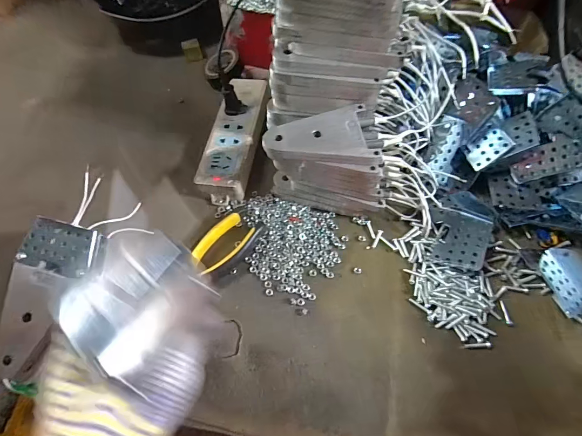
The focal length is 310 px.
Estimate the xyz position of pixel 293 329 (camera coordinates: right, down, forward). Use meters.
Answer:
(0.002, 0.106, 0.293)

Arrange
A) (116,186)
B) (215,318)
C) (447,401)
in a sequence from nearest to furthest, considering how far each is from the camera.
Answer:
(215,318), (447,401), (116,186)

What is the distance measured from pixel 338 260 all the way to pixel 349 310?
52 mm

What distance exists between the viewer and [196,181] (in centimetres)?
34.5

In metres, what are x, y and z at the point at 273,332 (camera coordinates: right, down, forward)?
(-0.017, 0.109, 0.292)

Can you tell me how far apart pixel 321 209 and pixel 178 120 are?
24.8 cm

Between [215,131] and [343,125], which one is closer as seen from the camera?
[343,125]

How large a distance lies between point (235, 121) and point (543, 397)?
0.418 metres

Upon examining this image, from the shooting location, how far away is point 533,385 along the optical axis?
27.1 cm

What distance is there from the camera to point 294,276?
0.318 m

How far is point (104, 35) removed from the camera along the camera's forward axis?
541 mm

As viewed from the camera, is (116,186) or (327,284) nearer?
(327,284)

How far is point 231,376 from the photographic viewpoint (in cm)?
27.4

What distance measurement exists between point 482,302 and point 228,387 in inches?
9.94

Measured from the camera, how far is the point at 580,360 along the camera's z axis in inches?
10.99

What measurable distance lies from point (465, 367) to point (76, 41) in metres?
0.731

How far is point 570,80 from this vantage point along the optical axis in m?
0.334

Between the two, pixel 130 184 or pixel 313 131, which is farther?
pixel 130 184

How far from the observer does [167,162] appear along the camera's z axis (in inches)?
15.44

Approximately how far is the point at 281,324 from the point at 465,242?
0.665 ft

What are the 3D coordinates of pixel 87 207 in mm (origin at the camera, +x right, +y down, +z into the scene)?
(-209, -11, 316)

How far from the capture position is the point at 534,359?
0.281m

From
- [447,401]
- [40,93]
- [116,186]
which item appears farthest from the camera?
[40,93]
